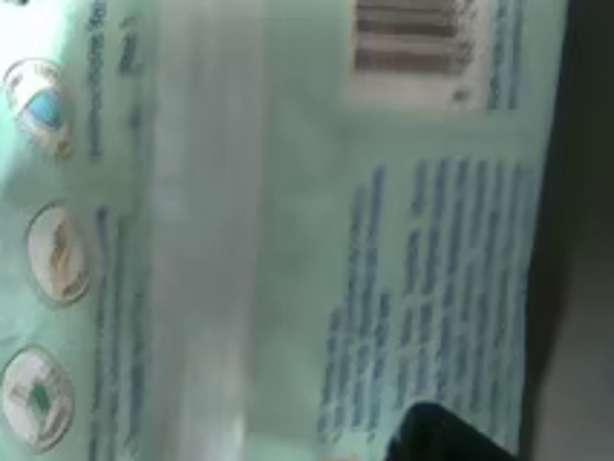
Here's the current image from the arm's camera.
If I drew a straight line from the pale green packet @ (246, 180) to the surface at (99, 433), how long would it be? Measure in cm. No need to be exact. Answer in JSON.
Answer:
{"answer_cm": 4}
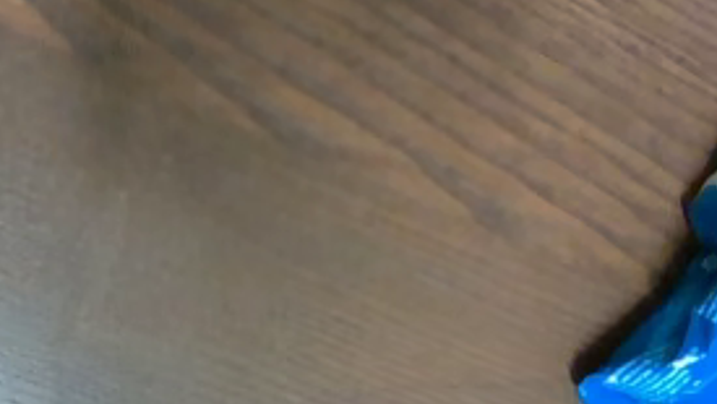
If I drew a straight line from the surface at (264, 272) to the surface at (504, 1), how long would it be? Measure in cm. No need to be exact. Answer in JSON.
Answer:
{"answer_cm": 14}
